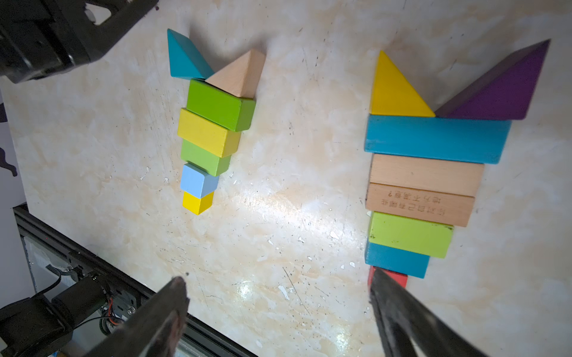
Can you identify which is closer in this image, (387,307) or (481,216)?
(387,307)

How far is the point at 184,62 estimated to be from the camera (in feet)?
0.627

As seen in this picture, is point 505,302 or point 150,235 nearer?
point 505,302

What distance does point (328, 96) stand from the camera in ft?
0.611

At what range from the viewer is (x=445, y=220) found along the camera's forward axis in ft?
0.541

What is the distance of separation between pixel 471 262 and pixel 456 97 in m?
0.137

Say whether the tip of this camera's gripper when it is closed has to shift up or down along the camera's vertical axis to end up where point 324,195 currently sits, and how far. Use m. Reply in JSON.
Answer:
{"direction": "up", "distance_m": 0.028}

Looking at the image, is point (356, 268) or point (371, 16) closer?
point (371, 16)

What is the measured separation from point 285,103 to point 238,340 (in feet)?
1.108

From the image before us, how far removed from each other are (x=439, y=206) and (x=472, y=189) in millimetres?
24

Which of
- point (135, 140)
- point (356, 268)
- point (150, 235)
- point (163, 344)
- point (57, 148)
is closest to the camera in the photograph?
point (163, 344)

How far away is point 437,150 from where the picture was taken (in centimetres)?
15.5

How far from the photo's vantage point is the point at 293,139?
0.207 metres

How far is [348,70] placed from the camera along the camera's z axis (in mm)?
176

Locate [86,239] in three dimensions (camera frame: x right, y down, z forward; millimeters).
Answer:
(-386, 125, 399)

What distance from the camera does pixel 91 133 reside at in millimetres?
313

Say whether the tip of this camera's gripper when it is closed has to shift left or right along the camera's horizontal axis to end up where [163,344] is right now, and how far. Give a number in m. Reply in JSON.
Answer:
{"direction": "left", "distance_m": 0.047}

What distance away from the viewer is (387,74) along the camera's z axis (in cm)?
14.3

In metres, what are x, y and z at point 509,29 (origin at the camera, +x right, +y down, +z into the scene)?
(0.158, -0.092, 0.137)

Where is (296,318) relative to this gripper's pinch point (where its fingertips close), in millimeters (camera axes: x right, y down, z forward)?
(21, 128, 168)

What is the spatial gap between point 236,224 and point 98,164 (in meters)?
0.260

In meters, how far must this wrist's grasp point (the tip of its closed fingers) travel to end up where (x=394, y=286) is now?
0.049

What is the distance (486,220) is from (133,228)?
0.454 m

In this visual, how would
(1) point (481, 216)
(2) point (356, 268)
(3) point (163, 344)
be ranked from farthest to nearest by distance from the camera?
(2) point (356, 268) → (1) point (481, 216) → (3) point (163, 344)

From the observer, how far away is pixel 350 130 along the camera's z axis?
0.187 m

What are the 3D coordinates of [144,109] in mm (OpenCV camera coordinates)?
(-178, -78, 264)

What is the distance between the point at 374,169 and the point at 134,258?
414mm
